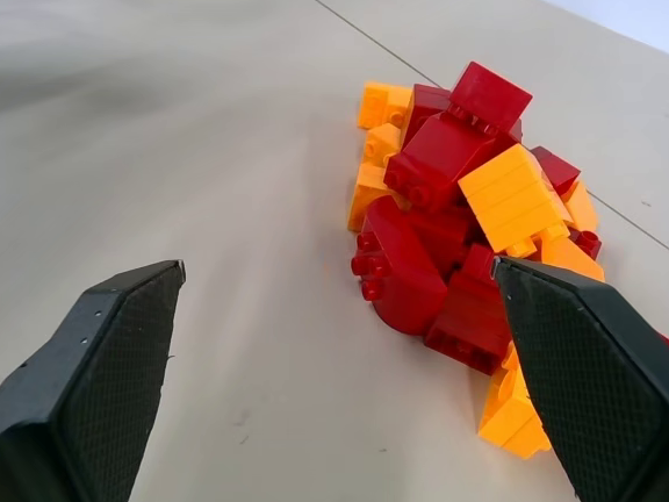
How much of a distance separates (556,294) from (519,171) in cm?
10.4

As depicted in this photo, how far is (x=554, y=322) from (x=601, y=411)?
0.02 m

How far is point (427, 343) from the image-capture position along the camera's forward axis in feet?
0.63

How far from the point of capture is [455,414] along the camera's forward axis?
6.95 inches

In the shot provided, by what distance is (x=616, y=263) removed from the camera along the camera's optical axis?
10.07 inches

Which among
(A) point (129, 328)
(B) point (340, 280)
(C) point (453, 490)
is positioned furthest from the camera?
(B) point (340, 280)

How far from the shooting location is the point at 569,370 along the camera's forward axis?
7.6 centimetres

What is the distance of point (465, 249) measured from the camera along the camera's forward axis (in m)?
0.20

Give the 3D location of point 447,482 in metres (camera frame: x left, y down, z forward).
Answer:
(-0.039, 0.080, 0.158)

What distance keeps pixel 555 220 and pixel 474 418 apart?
80 mm

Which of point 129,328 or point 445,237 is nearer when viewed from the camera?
point 129,328

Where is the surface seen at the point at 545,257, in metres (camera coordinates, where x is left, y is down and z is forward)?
(-0.077, 0.002, 0.170)

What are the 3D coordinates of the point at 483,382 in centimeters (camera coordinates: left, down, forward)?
(-6.0, 5.3, 18.7)

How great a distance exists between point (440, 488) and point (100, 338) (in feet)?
0.44

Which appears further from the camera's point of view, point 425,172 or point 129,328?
point 425,172

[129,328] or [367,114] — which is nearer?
[129,328]

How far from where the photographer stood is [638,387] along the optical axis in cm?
6.2

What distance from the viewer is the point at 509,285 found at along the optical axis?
0.322ft

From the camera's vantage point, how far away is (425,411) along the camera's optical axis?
17.6 centimetres

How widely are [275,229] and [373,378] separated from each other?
0.09m

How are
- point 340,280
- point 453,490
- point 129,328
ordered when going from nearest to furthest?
point 129,328
point 453,490
point 340,280

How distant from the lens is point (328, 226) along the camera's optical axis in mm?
239
